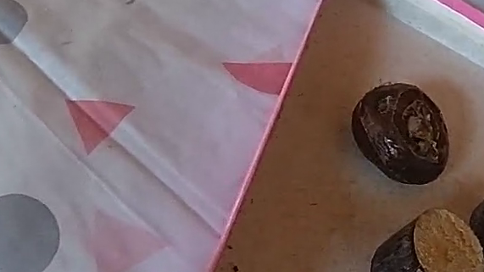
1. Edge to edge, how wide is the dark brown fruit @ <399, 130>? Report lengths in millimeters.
44 millimeters
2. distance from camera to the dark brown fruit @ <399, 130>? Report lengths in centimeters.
19.6 centimeters
